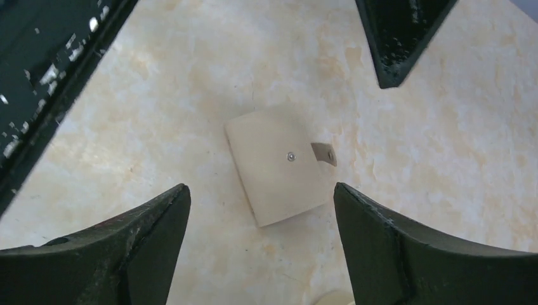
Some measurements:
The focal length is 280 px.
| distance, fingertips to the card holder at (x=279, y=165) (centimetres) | 13 |
